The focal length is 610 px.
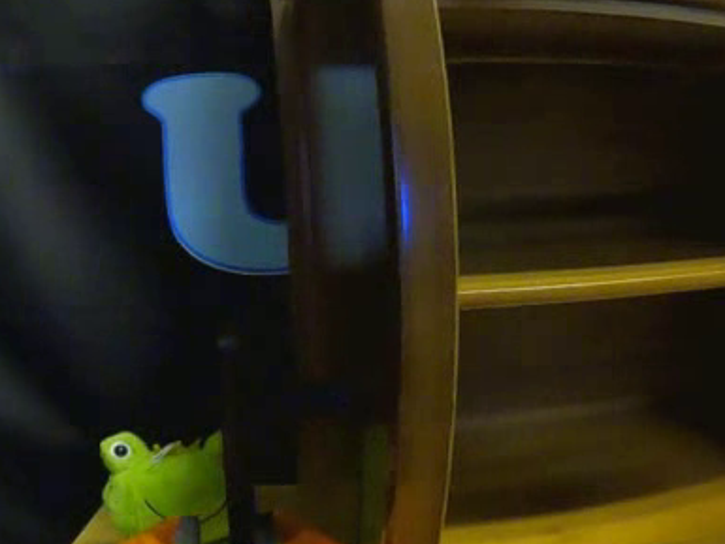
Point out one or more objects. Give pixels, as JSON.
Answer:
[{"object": "dark handle", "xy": [234, 439]}]

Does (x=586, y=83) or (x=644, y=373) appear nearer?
(x=586, y=83)

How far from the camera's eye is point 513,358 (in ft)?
2.642

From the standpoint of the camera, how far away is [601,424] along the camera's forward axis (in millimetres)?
804

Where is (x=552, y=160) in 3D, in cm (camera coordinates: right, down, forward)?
(25.5, -15.8, 75.4)

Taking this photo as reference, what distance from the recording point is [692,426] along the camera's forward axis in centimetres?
75.4

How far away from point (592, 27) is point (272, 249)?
1.811 feet

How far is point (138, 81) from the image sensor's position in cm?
76.5

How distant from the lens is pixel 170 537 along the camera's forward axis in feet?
0.385

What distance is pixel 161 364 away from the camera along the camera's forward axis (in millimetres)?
848

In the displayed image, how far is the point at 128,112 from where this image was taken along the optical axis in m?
0.771

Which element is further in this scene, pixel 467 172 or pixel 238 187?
pixel 238 187

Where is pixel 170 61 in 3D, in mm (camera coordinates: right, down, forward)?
(-261, -340, 770)

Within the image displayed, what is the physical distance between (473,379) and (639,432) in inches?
10.46

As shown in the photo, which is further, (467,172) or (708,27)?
(467,172)

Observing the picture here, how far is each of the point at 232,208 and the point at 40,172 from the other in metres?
0.287

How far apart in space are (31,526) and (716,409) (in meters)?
1.141

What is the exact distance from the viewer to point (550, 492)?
0.642m
